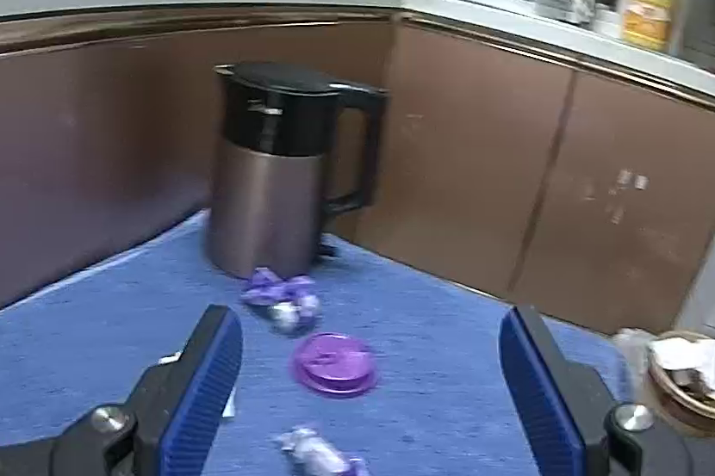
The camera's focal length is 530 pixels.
If I'm looking through this camera, how far away is the purple cup lid?
=> The picture puts the purple cup lid at a depth of 0.485 meters.
Test: the purple cup lid width greater than 0.12 meters?
=> No
